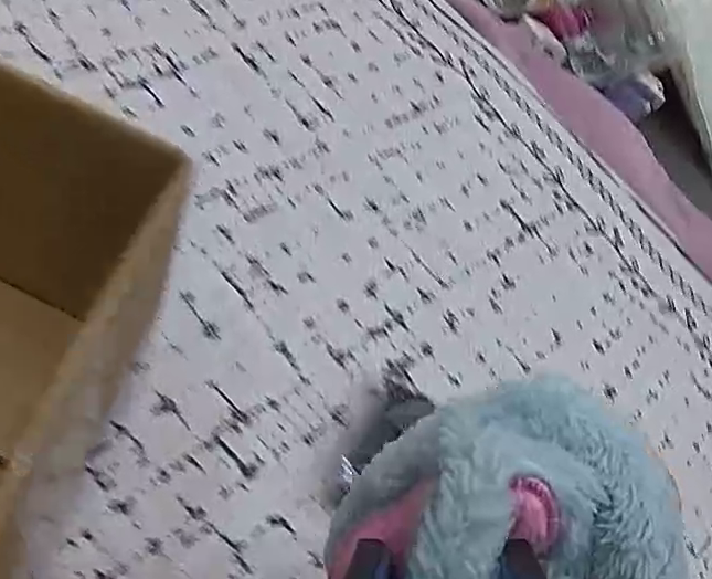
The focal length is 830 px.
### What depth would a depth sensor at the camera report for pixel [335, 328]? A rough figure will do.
364 mm

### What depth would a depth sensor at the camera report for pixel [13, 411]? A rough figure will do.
263 mm

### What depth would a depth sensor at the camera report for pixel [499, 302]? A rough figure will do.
429 mm

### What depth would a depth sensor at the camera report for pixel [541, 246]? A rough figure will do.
469 mm

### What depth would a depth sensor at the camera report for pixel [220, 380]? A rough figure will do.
319 mm

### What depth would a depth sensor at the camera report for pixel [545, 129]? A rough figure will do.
542 mm

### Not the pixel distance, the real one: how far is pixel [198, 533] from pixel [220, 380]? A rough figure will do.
68 mm

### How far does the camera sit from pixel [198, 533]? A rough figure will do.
270 mm

